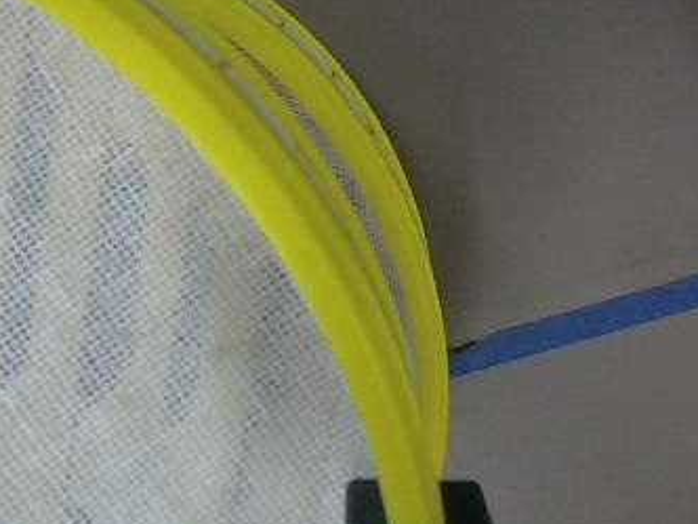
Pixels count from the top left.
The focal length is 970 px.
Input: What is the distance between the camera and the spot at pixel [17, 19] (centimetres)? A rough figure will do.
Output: 14 centimetres from the camera.
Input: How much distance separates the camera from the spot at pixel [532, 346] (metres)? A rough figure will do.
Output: About 0.29 metres from the camera.
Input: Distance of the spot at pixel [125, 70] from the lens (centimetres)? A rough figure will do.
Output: About 12 centimetres from the camera.
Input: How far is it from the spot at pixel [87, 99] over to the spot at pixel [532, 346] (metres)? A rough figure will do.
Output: That's roughly 0.18 metres.
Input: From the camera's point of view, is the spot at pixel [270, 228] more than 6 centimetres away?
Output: Yes.
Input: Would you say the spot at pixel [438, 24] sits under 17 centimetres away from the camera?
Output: No.
